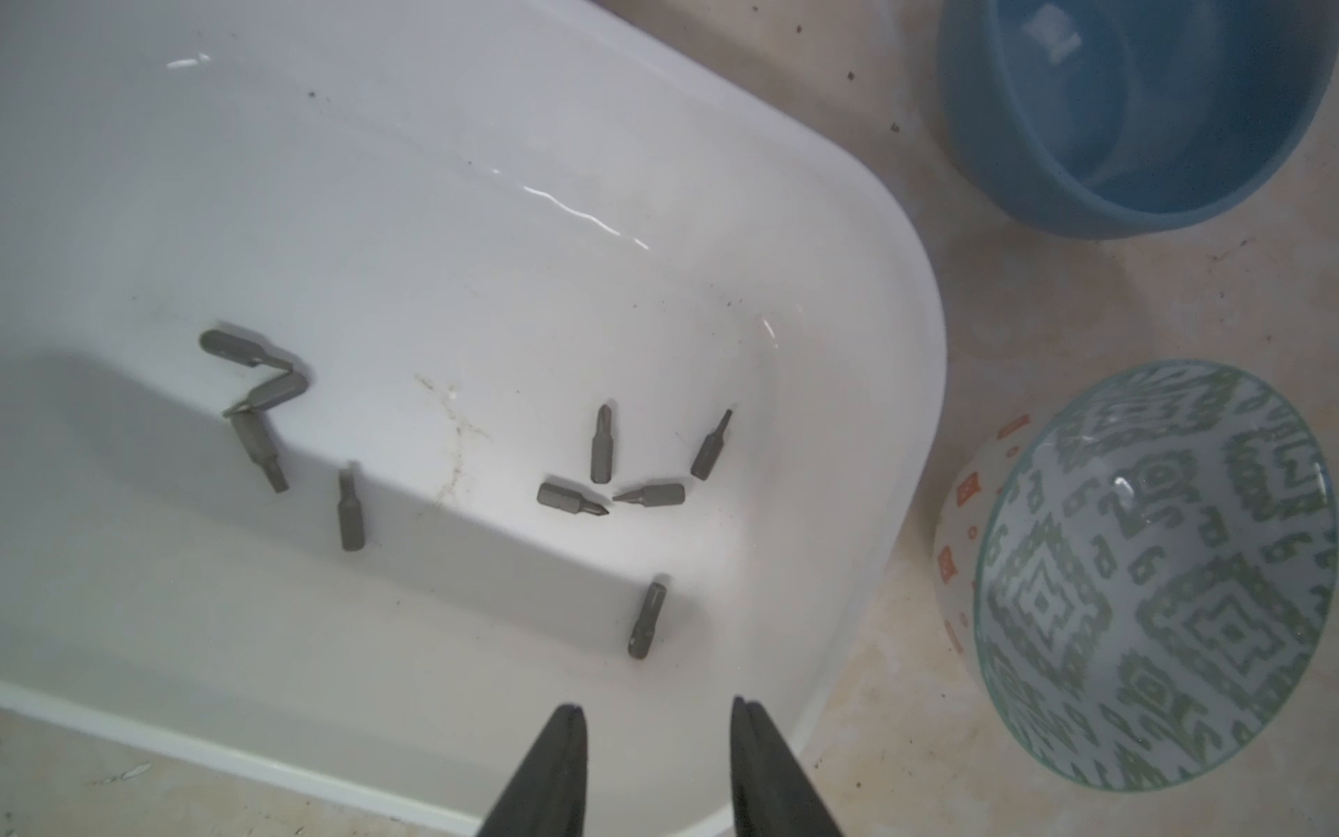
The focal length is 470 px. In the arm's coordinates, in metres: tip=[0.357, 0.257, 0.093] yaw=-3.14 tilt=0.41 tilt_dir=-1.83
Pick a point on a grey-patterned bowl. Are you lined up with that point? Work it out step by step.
Grey-patterned bowl: at (1155, 568)
Spot straight below the gripper: (653, 574)
Gap right in the image ≈ 0.183 m
Gap up in the image ≈ 0.004 m
Image right, in the arm's axes = (cos(yaw), sin(yaw)) = (cos(-3.14), sin(-3.14)) = (-1.000, -0.002)
Image up, in the arm's axes = (-sin(yaw), cos(yaw)) = (0.002, -1.000)
Move = gap right * image right + gap up * image up = 0.183 * (-1.000, -0.002) + 0.004 * (0.002, -1.000) = (-0.183, -0.004) m
New position = tip + move = (0.357, 0.257) + (-0.183, -0.004) = (0.174, 0.253) m
Distance to move = sqrt((-0.183)^2 + (-0.004)^2) = 0.183 m
Lined up (within 0.02 m)? 0.183 >= 0.02, so no
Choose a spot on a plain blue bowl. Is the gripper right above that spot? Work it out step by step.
Plain blue bowl: at (1127, 111)
Spot straight below the gripper: (653, 574)
Gap right in the image ≈ 0.173 m
Gap up in the image ≈ 0.160 m
Image right, in the arm's axes = (cos(yaw), sin(yaw)) = (cos(-3.14), sin(-3.14)) = (-1.000, -0.002)
Image up, in the arm's axes = (-sin(yaw), cos(yaw)) = (0.002, -1.000)
Move = gap right * image right + gap up * image up = 0.173 * (-1.000, -0.002) + 0.160 * (0.002, -1.000) = (-0.173, -0.160) m
New position = tip + move = (0.357, 0.257) + (-0.173, -0.160) = (0.184, 0.097) m
Distance to move = sqrt((-0.173)^2 + (-0.160)^2) = 0.236 m
Lined up (within 0.02 m)? 0.236 >= 0.02, so no
